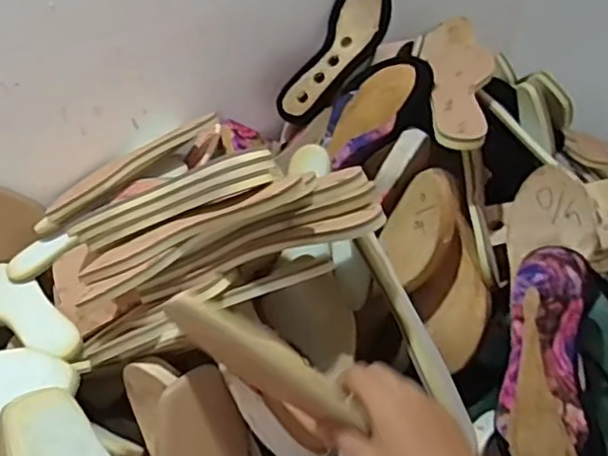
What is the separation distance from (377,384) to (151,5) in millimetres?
549

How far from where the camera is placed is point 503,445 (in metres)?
0.62

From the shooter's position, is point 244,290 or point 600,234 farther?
point 600,234

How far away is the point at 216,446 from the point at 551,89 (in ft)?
2.15

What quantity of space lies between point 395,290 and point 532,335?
12.4 cm

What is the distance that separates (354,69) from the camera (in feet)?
2.82

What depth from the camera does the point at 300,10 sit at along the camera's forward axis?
0.88m

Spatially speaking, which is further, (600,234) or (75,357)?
(600,234)

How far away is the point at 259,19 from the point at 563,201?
0.46 metres

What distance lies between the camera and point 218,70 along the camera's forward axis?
84.9 centimetres

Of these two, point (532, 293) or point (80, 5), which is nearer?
point (532, 293)

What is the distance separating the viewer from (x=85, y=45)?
697 mm

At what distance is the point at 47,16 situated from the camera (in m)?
0.65

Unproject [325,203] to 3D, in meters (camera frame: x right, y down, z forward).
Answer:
(0.016, -0.023, 0.550)

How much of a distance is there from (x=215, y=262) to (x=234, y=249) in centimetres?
2.1

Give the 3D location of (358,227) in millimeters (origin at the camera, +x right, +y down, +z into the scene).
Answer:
(42, -3, 526)

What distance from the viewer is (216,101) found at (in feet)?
2.82

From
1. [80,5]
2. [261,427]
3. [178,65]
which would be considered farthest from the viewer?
[178,65]

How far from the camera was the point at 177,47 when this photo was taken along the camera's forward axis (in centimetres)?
79.7

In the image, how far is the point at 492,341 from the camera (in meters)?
0.74

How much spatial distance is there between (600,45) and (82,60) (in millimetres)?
884

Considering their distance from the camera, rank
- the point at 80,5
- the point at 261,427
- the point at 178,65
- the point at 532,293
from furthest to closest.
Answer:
the point at 178,65 > the point at 80,5 > the point at 532,293 > the point at 261,427

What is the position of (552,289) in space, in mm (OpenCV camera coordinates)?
(216, 51, 588)
